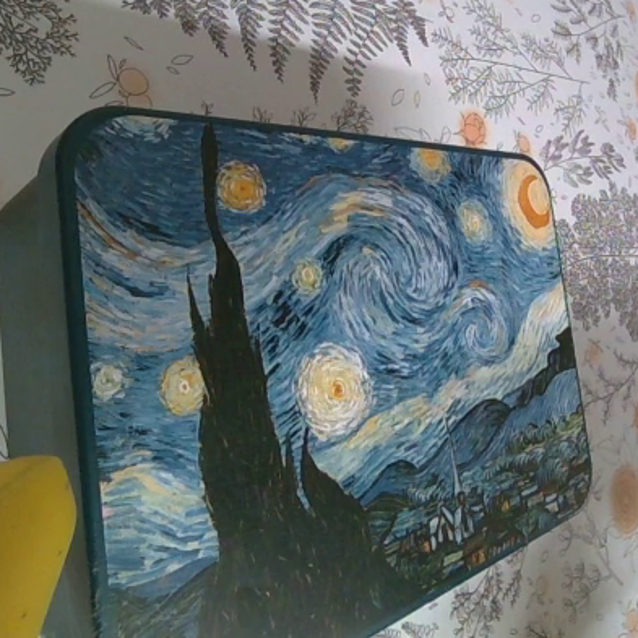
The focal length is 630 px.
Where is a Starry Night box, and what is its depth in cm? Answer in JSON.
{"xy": [289, 354], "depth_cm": 15.1}
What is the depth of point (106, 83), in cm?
20.9
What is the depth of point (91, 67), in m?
0.21
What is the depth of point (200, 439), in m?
0.13
